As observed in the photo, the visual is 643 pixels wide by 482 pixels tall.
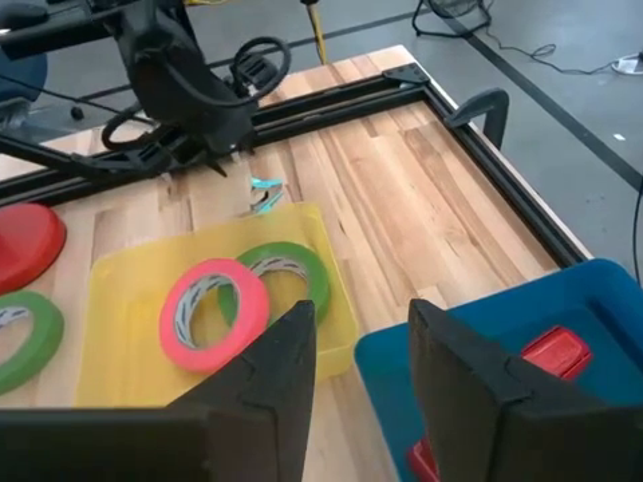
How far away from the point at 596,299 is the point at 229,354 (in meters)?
0.356

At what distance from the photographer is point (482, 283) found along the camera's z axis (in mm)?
468

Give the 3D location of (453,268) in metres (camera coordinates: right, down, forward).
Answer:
(0.148, 0.031, 0.486)

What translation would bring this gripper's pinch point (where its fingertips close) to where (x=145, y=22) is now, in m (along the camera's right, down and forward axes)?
(-0.144, -0.184, 0.218)

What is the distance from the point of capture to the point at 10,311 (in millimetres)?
509

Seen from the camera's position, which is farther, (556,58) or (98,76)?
(98,76)

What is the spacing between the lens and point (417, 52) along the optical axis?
2.478 meters

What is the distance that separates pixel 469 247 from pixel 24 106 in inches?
86.19

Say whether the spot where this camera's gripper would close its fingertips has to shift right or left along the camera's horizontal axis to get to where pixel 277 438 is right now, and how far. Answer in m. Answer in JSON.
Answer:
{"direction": "left", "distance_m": 0.017}

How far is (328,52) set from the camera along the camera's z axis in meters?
2.619

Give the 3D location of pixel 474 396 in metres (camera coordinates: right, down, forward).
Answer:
(0.025, 0.025, 0.070)

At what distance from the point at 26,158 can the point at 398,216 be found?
507 millimetres

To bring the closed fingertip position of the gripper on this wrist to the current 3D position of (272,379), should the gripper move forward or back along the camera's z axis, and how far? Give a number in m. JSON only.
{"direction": "back", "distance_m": 0.044}

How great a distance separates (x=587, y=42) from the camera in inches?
91.07

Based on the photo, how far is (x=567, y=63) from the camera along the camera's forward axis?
7.230 feet

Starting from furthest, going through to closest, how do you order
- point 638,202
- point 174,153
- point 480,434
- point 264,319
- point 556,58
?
point 556,58 → point 638,202 → point 174,153 → point 264,319 → point 480,434

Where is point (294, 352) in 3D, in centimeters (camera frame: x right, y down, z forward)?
(-0.5, 1.9, 7.4)

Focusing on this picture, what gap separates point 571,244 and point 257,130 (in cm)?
46.1

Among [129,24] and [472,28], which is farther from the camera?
[472,28]

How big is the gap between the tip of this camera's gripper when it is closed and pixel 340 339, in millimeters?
345

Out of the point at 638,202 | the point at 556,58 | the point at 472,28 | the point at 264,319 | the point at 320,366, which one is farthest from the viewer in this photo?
the point at 472,28

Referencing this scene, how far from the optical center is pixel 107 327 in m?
0.466

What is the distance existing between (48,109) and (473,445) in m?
2.973

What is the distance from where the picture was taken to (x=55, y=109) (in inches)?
97.81

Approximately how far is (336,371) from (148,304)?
23.9 cm

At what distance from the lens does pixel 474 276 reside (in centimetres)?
47.6

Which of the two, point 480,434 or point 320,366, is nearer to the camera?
point 480,434
